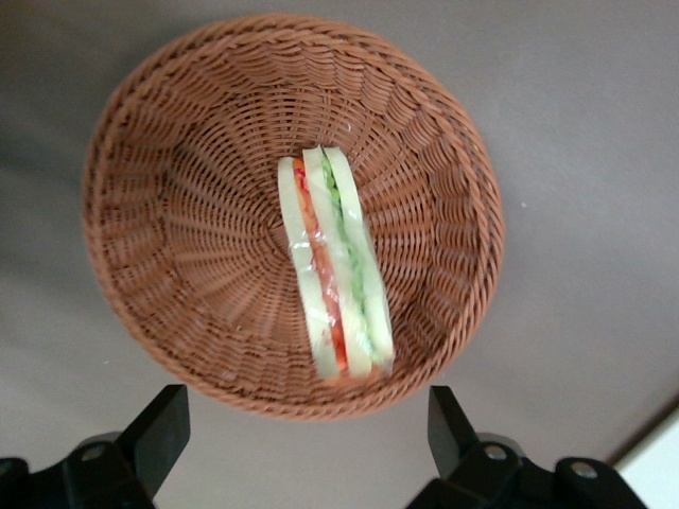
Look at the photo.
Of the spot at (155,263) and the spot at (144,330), the spot at (155,263) is lower.
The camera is 314 mm above the work surface.
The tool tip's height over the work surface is 184 mm.
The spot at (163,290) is 24 mm above the work surface.
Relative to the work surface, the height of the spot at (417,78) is 52 mm.
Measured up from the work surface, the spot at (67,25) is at 0 mm.
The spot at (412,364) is 49 mm above the work surface.
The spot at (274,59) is 34 mm above the work surface.
